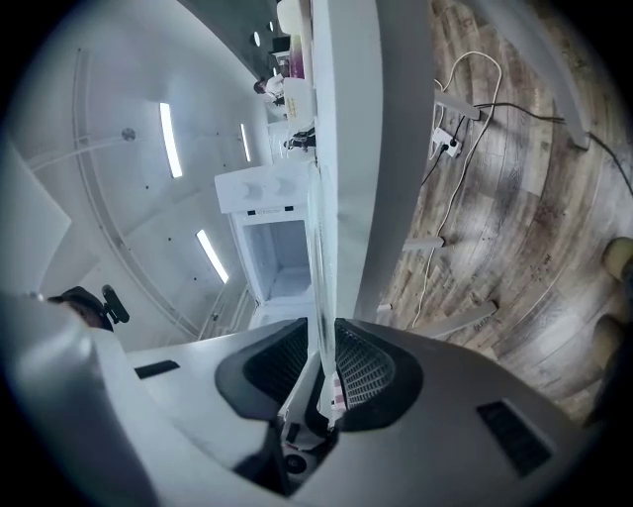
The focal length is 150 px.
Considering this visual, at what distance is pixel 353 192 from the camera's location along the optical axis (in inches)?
3.09

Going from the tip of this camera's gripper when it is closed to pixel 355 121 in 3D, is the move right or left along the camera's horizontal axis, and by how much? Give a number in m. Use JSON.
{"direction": "right", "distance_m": 0.024}

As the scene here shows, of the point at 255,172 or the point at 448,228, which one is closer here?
the point at 255,172

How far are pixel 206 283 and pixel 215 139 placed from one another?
13.292ft

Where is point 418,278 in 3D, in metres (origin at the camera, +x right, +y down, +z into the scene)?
(0.770, 0.232, 1.016)

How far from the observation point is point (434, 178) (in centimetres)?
73.9

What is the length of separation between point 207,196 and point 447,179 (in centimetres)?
462.0

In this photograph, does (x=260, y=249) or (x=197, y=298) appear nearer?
(x=260, y=249)

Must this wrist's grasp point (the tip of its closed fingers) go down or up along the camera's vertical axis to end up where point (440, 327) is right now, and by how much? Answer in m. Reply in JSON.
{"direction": "down", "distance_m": 0.219}

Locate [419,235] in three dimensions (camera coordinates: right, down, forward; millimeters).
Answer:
(748, -101, 983)

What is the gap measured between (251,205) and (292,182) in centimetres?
11.4

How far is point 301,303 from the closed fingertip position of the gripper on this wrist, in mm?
404

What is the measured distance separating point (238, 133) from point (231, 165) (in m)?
1.25

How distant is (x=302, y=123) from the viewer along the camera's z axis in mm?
207

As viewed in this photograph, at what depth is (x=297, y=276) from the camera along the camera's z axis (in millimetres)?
665

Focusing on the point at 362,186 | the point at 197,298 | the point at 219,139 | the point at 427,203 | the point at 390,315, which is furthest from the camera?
the point at 219,139

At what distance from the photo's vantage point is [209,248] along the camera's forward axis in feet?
8.28

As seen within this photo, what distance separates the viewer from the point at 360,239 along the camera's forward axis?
0.10 meters

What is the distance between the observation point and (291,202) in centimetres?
33.5

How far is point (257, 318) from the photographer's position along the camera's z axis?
1.432 feet

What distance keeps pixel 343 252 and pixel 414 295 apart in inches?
50.61

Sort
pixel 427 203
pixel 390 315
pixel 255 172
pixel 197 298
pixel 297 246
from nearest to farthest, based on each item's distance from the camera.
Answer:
pixel 255 172 < pixel 297 246 < pixel 427 203 < pixel 390 315 < pixel 197 298

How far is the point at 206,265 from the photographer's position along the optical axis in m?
3.14

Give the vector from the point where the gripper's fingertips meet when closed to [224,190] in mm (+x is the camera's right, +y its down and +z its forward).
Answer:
(-222, -193, 204)

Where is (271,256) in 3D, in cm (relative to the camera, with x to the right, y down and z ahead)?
(-20.9, 3.6, 63.6)

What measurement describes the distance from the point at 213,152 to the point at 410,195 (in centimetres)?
513.8

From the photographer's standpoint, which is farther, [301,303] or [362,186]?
[301,303]
